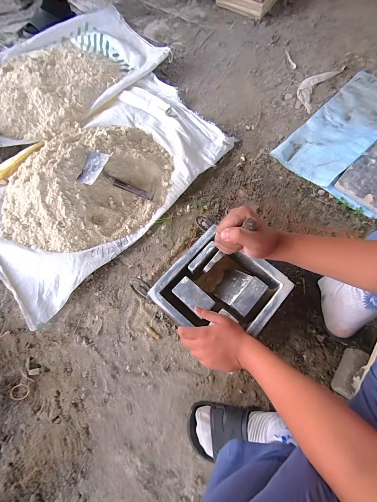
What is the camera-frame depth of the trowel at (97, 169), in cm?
73.1
